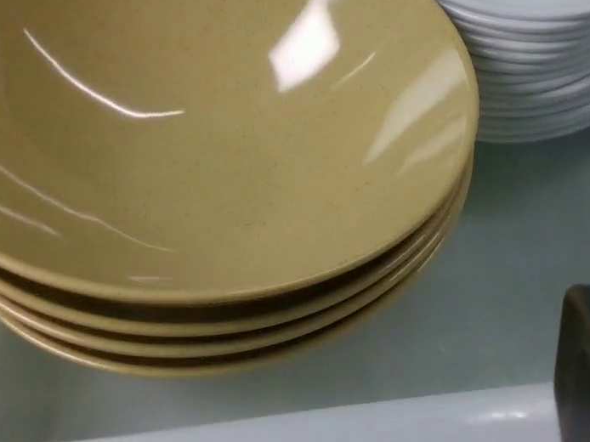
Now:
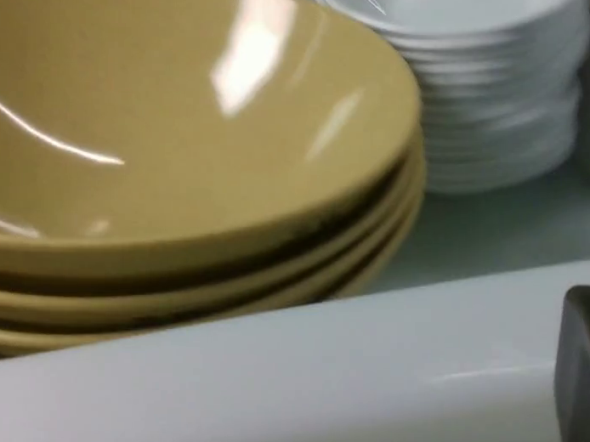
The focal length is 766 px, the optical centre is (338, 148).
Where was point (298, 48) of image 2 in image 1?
[360, 1]
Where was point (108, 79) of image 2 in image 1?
[170, 13]
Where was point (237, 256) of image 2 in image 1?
[306, 284]
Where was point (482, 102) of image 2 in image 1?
[536, 75]
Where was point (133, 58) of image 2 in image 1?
out of view
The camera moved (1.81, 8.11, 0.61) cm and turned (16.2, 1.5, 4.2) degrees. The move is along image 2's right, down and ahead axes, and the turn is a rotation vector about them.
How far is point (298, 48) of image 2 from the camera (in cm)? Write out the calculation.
In image 1: (360, 1)
Lens distortion: small
With the camera's turn undone = (360, 1) rotated by (-16.2, -1.5, -4.2) degrees = (337, 219)
Shift in y = 219 − 48 = 171 px
Pixels from centre = 219 − 148 = 71 px
Depth = (focal length × move down − pixels from centre × move ahead) ÷ shift = (766 × 8.11 − 71 × 0.61) ÷ 171 = (6212.26 − 43.31) ÷ 171 = 6168.95 ÷ 171 = 36.1 cm
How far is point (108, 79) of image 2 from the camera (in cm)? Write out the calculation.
In image 1: (170, 13)
Lens distortion: small
With the camera's turn undone = (170, 13) rotated by (-16.2, -1.5, -4.2) degrees = (149, 244)
Shift in y = 244 − 79 = 165 px
Pixels from centre = 244 − 148 = 96 px
Depth = (focal length × move down − pixels from centre × move ahead) ÷ shift = (766 × 8.11 − 96 × 0.61) ÷ 165 = (6212.26 − 58.56) ÷ 165 = 6153.7 ÷ 165 = 37.3 cm
